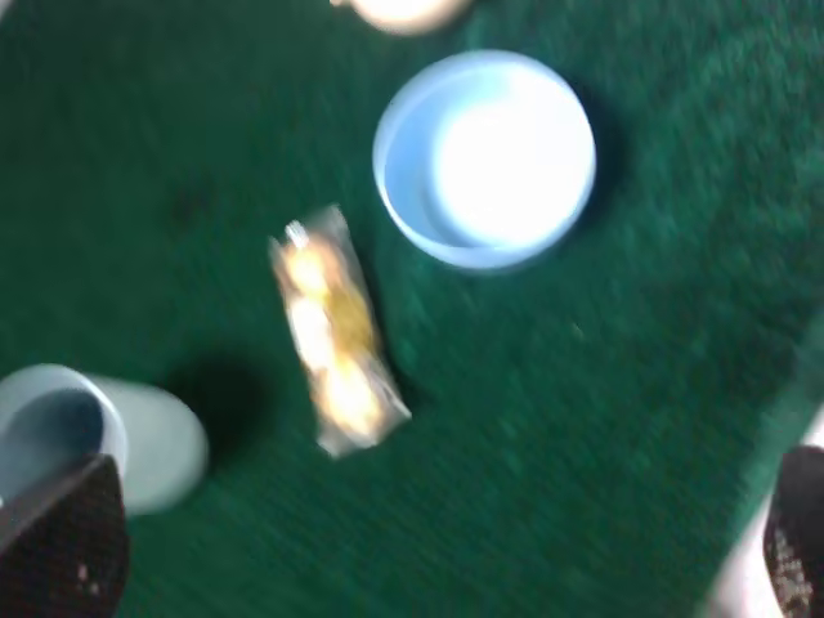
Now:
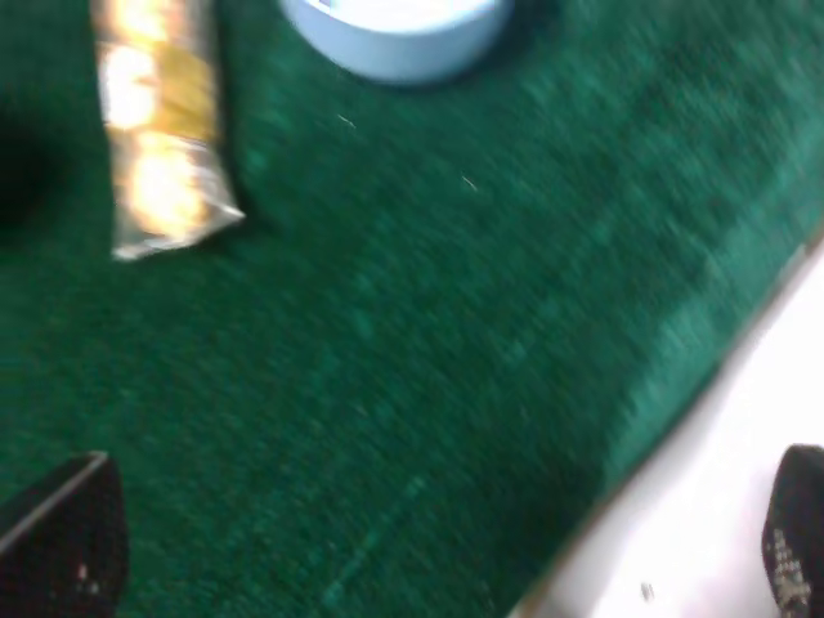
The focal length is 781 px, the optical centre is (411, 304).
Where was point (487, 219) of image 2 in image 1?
[595, 359]
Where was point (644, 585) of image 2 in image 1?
out of view
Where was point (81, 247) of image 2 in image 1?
[296, 450]
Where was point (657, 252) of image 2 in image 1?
[745, 357]
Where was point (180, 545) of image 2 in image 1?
out of view
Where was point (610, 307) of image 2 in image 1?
[715, 412]
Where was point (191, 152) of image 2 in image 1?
[358, 370]
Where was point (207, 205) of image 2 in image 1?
[385, 410]
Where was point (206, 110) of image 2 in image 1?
[360, 329]
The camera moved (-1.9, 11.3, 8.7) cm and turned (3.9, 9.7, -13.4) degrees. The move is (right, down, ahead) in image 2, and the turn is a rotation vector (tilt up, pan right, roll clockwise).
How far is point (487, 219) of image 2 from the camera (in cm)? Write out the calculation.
Match in image 1: (595, 359)
Lens distortion: small
Without the rotation = (595, 359) rotated by (-3.9, -9.7, 13.4) degrees = (438, 436)
Parallax in y = 436 - 219 = 217 px
Pixels from centre = 436 - 304 = 132 px
Depth = (focal length * move down - pixels from centre * move ahead) / parallax = (781 * 11.3 - 132 * 8.7) / 217 = (8825.3 - 1148.4) / 217 = 7676.9 / 217 = 35.4 cm
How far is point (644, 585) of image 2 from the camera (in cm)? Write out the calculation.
Match in image 1: out of view, so can't triangulate
Depth: about 32.4 cm
